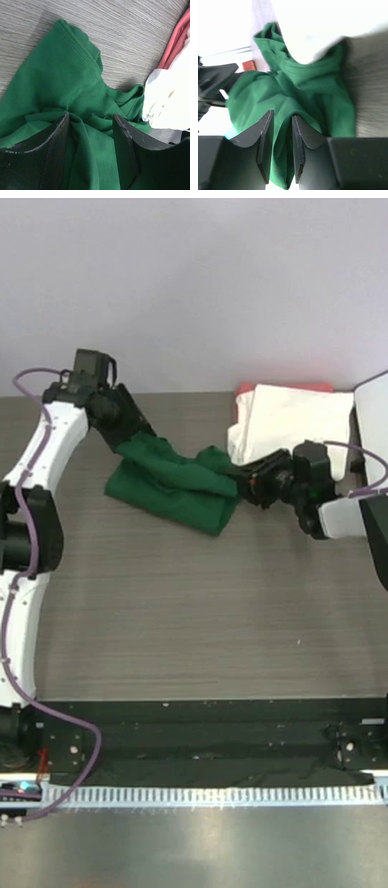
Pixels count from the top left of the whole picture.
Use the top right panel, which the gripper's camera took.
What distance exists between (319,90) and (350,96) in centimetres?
2.9

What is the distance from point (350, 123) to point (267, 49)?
20.4cm

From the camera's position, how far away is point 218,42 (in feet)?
2.02

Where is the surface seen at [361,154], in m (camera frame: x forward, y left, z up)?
(0.033, -0.015, -0.013)

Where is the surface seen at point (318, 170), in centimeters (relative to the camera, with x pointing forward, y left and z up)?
(5.1, -0.9, -2.5)

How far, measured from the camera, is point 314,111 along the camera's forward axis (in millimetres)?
172

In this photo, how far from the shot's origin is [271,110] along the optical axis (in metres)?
0.14

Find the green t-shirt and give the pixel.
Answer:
(316, 91)

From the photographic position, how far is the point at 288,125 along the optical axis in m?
0.13

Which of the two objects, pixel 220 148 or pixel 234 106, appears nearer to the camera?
pixel 220 148

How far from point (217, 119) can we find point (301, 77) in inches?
27.28

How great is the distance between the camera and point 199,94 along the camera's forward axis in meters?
0.26

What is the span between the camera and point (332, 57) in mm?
125

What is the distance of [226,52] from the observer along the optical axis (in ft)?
2.40

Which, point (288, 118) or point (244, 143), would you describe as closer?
point (244, 143)

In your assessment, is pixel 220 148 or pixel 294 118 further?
pixel 294 118

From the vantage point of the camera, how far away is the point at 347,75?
141 mm

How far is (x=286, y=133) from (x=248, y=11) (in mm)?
465
